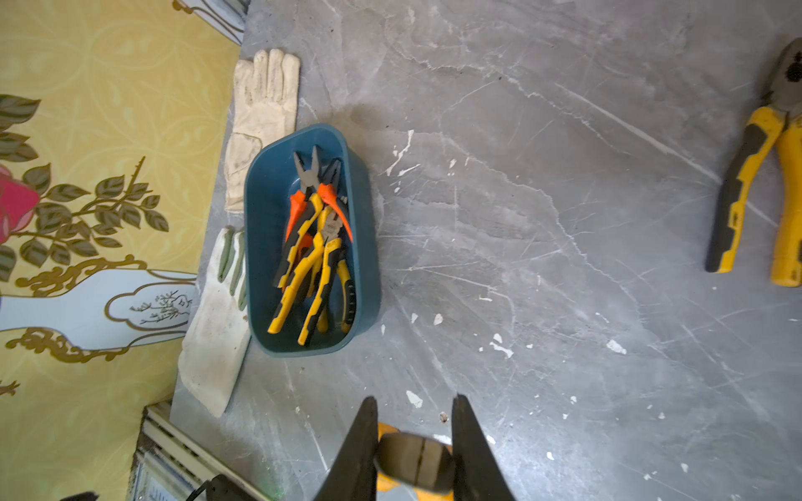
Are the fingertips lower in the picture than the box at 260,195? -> yes
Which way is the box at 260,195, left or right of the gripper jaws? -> left
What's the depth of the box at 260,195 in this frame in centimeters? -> 37.9
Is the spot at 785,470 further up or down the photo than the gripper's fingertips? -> down
